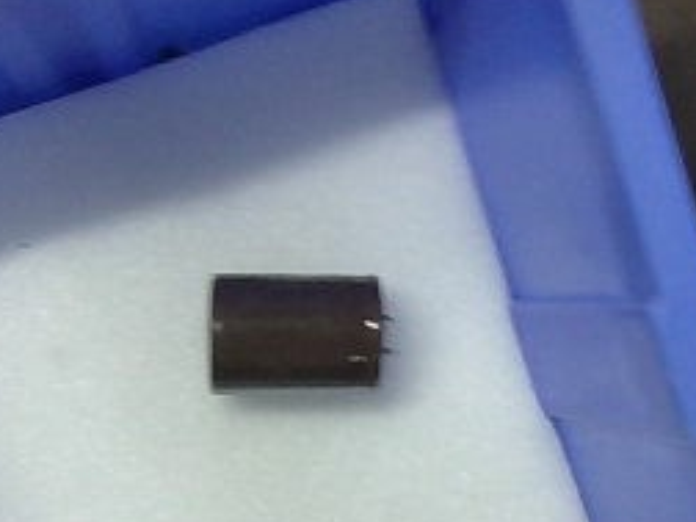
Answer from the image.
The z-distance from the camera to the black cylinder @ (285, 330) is 31.4cm.
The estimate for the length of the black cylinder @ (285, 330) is 4.2cm.
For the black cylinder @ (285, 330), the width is 2.7cm.
